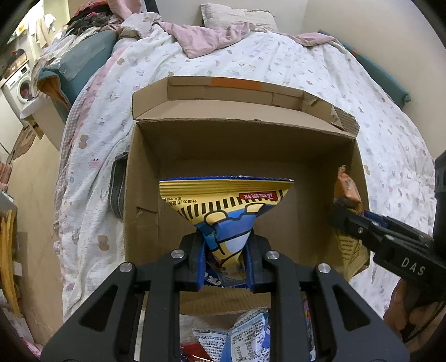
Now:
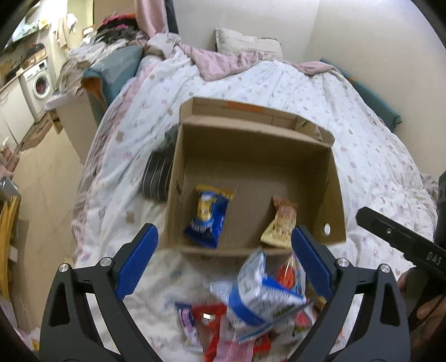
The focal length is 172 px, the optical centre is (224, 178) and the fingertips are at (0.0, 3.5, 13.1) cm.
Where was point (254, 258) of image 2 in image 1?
[253, 317]
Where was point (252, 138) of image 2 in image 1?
[245, 128]
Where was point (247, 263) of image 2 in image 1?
[243, 320]
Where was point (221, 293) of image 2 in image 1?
[211, 350]
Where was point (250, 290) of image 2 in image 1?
[245, 360]
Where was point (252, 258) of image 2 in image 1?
[250, 316]
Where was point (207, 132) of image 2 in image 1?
[176, 128]
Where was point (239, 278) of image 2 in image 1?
[232, 337]
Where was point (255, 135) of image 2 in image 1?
[249, 124]
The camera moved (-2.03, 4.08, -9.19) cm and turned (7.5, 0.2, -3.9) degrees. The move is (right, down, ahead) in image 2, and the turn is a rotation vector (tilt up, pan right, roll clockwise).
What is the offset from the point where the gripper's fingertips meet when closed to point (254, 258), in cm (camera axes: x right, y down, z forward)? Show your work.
Match in image 1: (253, 317)
Lens distortion: too large to triangulate
Estimated depth ≈ 18.6 cm
Right of the camera ≈ 3.7 cm
Down from the camera ≈ 9.5 cm
From the fingertips = (right, down, depth) − fingertips = (3.7, 9.5, 18.6) − (0.0, 3.5, 13.1) = (3.7, 6.0, 5.5) cm
Would closing now pinch that exact spot? no
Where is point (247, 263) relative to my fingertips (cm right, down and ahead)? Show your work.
Match in image 1: (243, 320)
Lens distortion: too large to triangulate
Estimated depth ≈ 18.9 cm
Right of the camera ≈ 2.9 cm
Down from the camera ≈ 10.3 cm
From the fingertips = (right, down, depth) − fingertips = (2.9, 10.3, 18.9) − (0.0, 3.5, 13.1) = (2.9, 6.8, 5.8) cm
Would closing now pinch that exact spot? no
